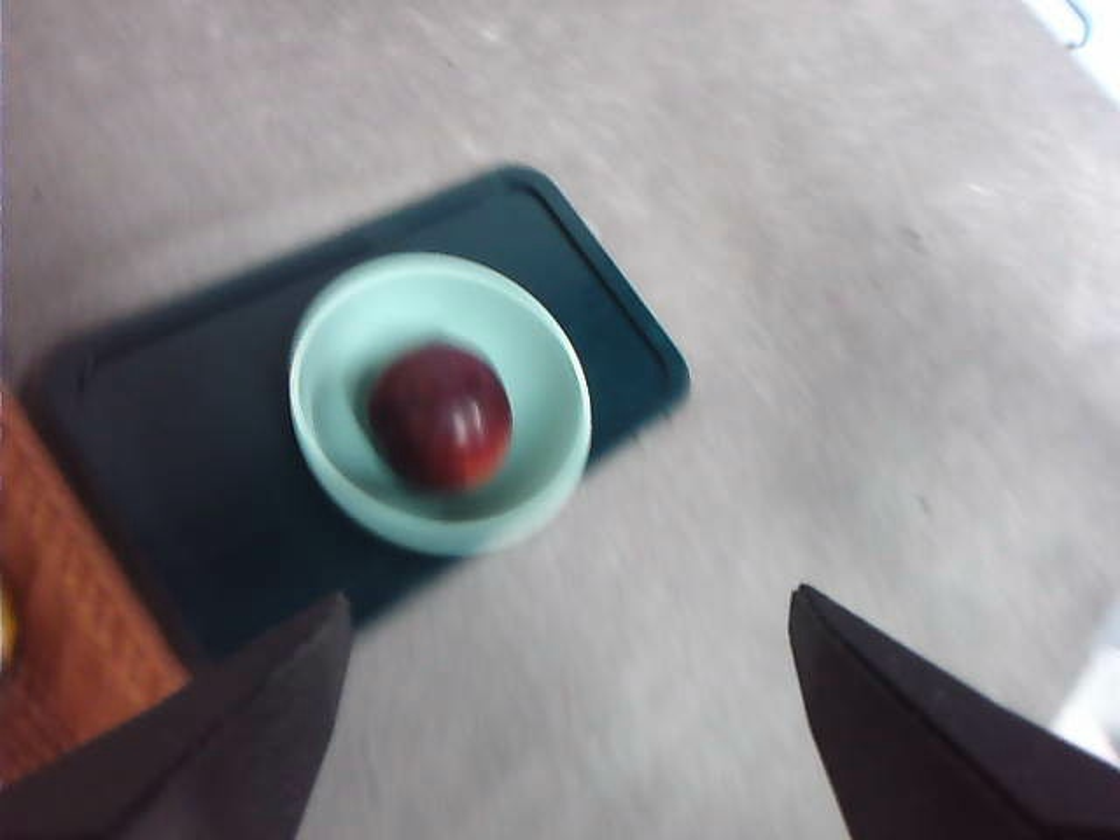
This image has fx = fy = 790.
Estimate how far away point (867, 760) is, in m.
0.097
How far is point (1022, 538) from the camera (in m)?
0.485
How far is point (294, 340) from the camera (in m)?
0.368
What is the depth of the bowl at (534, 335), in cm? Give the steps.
Real size ≈ 12.3 cm
Edges: (291, 405), (590, 405)
Apparent size = 590 - 291 = 299 px
Depth = focal length × real size / apparent size = 790 × 12.3 / 299 = 32.5 cm
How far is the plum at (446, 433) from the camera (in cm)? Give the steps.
Real size ≈ 6.3 cm
Edges: (421, 348), (463, 491)
Apparent size = √((463 - 421)² + (491 - 348)²) = 149 px
Depth = focal length × real size / apparent size = 790 × 6.3 / 149 = 33.4 cm
